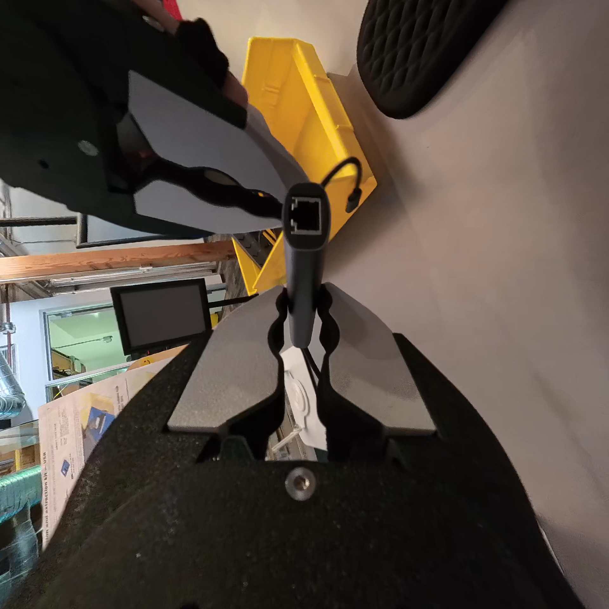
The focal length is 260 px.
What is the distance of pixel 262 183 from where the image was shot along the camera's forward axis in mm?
126

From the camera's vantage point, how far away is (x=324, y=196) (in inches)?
3.35

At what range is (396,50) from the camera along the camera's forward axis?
231mm

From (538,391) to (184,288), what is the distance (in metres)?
1.036

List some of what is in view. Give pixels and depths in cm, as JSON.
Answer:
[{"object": "long dark grey metal hub", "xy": [304, 250], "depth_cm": 7.8}]

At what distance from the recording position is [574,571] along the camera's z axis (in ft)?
0.649

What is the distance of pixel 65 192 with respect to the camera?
0.392ft

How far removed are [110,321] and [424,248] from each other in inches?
197.60

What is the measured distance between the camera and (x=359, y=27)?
0.285 m

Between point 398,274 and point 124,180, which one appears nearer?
point 124,180

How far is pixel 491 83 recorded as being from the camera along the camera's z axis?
0.191 metres

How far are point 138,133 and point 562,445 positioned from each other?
1.103 ft

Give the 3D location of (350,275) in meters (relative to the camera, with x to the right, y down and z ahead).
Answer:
(0.068, -0.042, 0.373)

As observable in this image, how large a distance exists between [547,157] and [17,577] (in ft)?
16.305

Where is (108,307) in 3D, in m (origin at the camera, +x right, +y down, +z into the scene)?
(-2.855, 0.039, 3.730)

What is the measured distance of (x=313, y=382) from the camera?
53.7 cm

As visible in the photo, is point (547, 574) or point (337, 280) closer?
point (547, 574)

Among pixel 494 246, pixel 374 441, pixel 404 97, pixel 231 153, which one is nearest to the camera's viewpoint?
pixel 374 441
